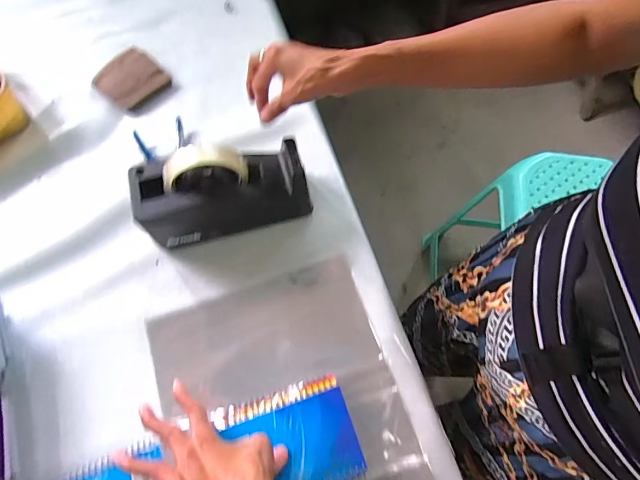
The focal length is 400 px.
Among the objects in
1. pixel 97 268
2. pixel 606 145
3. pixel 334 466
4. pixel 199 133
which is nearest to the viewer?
pixel 334 466

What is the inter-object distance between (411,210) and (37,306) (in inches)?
57.19

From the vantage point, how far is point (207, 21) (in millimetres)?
680

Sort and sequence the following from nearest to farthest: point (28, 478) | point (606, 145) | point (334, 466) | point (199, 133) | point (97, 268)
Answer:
1. point (334, 466)
2. point (28, 478)
3. point (97, 268)
4. point (199, 133)
5. point (606, 145)

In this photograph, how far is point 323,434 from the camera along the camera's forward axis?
0.381m

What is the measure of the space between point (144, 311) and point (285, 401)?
0.710 ft

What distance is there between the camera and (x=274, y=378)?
447 millimetres

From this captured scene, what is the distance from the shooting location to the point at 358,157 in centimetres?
160.2

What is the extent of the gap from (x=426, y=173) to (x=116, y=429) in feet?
4.909

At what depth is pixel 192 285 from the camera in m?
0.499

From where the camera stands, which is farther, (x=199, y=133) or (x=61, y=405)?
(x=199, y=133)

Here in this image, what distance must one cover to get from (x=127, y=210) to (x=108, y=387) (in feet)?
0.731

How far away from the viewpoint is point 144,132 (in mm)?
574

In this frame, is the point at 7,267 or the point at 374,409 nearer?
the point at 374,409

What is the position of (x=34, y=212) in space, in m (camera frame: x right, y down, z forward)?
(-0.391, -0.038, 0.545)

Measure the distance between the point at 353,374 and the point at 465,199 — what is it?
1.450 metres

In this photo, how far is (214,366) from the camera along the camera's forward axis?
18.17 inches

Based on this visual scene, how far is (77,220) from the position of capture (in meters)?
0.534

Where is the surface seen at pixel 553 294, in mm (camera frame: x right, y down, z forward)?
(189, 44, 322)

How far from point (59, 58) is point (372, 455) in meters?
0.810

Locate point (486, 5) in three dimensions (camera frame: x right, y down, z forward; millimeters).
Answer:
(766, -1081, 1838)

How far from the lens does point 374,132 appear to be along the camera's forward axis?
1559 mm

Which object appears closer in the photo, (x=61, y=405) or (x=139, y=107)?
(x=61, y=405)
